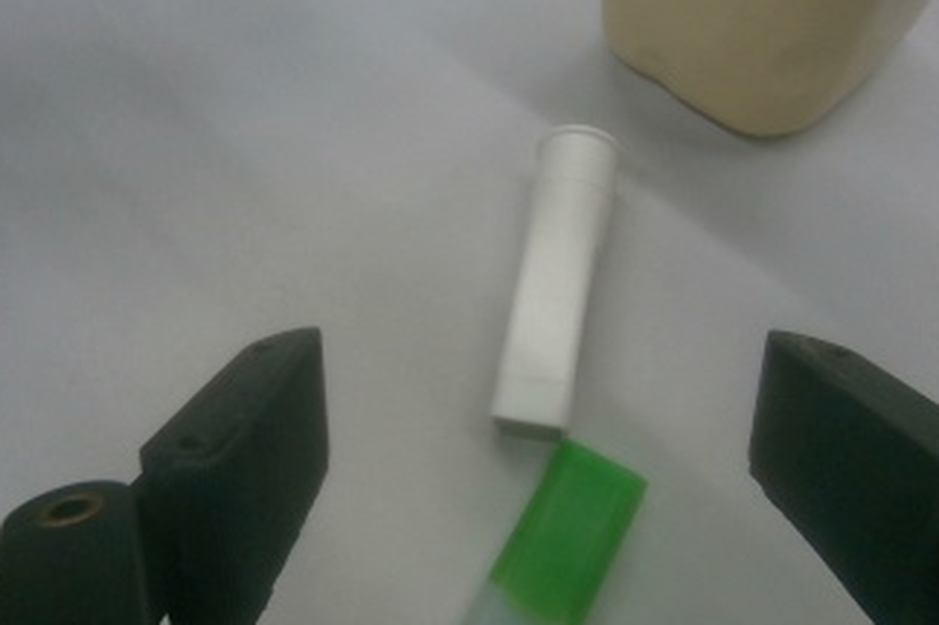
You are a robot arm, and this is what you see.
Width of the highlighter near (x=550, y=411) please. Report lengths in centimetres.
1.9cm
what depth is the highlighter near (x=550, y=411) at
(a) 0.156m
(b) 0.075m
a
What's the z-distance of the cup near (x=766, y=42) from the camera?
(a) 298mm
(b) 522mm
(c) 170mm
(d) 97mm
c
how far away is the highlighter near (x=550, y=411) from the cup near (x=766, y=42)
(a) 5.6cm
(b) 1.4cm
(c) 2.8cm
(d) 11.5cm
d
